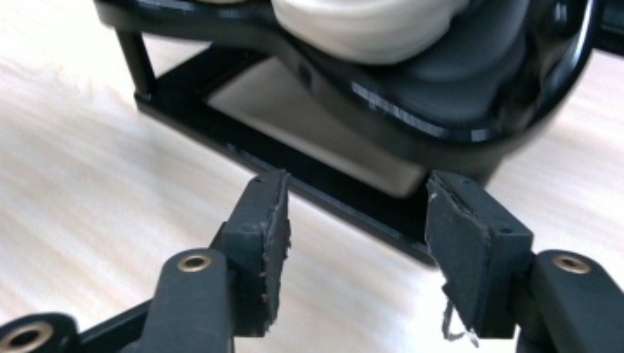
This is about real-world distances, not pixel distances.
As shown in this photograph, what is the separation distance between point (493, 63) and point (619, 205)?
0.185 metres

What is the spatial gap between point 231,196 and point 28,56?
0.872 feet

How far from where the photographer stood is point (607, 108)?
1.123 feet

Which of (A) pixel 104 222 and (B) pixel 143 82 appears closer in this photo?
(A) pixel 104 222

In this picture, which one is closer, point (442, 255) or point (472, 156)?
point (442, 255)

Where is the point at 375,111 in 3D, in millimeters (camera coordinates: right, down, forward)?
(26, -27, 156)

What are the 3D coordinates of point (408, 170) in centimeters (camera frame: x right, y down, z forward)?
(7.2, -0.5, 27.9)

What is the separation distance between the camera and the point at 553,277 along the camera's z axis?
6.2 centimetres

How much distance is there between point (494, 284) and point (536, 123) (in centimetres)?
10.2

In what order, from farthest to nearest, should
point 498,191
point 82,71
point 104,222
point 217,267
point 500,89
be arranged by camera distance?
1. point 82,71
2. point 498,191
3. point 104,222
4. point 500,89
5. point 217,267

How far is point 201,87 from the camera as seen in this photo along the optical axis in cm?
32.1

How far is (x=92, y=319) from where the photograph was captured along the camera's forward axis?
0.202 metres

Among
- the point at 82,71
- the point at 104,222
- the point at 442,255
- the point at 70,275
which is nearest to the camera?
the point at 442,255

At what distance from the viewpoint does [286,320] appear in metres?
0.203

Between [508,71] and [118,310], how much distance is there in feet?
0.745

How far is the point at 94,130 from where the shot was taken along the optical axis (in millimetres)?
296

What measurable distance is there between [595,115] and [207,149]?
13.53 inches

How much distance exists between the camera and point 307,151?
0.288m

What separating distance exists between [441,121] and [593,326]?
0.110 meters

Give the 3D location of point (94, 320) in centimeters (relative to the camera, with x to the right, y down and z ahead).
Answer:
(-11.4, 7.6, 20.1)

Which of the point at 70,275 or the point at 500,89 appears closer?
the point at 500,89

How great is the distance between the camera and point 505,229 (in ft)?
0.238

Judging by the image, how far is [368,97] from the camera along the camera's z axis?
15.7 cm
